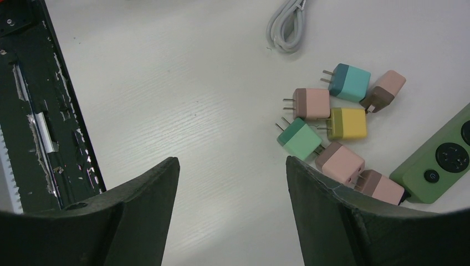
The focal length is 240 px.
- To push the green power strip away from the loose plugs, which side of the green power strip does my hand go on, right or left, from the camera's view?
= left
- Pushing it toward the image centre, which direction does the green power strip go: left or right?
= left
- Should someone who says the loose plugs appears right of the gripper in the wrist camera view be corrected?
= no
